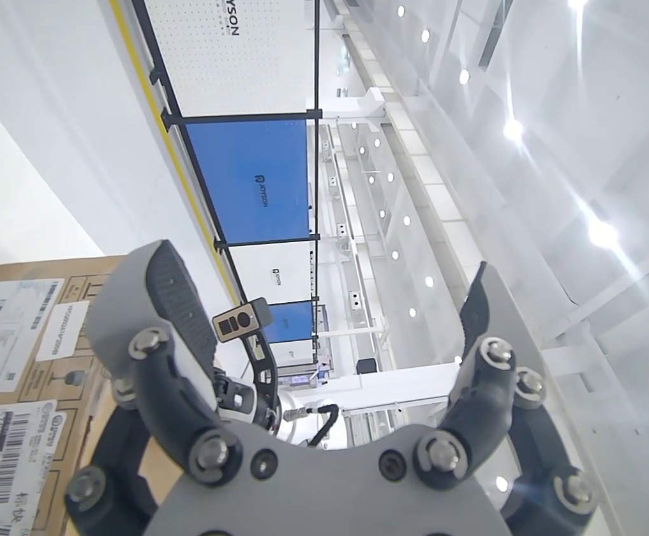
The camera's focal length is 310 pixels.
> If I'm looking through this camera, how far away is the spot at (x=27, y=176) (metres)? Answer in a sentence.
Relative to the camera, the spot at (x=27, y=176) sits at a depth of 0.338 metres.
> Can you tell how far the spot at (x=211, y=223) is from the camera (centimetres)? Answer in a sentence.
From where the picture was taken, the spot at (x=211, y=223) is about 319.5 centimetres away.
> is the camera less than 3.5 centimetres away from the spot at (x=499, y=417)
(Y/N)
N
